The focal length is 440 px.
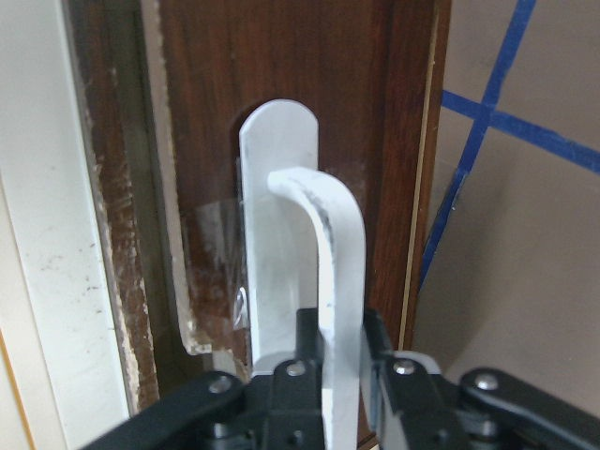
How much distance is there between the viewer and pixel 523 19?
228 millimetres

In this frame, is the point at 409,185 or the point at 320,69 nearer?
the point at 320,69

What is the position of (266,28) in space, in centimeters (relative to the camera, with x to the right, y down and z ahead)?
(-1.2, -5.8, 13.1)

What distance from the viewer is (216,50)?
12.5 cm

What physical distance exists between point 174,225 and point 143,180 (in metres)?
0.051

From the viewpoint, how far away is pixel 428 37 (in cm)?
25.1

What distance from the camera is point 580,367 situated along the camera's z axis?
24.4 cm

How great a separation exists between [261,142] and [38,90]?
8.2 cm

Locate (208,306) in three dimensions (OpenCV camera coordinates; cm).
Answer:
(-3.2, 2.7, 14.4)

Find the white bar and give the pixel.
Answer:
[328,234]

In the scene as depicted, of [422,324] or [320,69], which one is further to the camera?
[422,324]

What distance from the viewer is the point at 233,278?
14.4 centimetres

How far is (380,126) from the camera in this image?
0.808 ft

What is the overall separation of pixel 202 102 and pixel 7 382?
139mm

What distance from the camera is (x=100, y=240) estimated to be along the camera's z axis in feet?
0.573

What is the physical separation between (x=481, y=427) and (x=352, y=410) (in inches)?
2.26

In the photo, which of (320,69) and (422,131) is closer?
(320,69)

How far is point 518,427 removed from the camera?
94mm

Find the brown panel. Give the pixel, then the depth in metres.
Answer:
(224, 112), 0.129 metres
